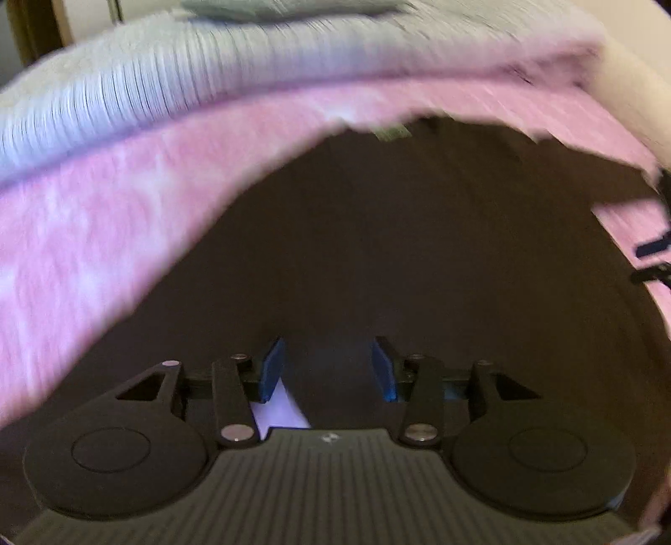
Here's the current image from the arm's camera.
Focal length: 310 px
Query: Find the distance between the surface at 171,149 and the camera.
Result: roughly 359 millimetres
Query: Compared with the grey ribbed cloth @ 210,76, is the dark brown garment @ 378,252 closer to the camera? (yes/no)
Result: yes
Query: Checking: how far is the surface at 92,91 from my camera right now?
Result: roughly 297 millimetres
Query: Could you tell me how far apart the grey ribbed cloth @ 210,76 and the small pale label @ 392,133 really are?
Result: roughly 275 millimetres
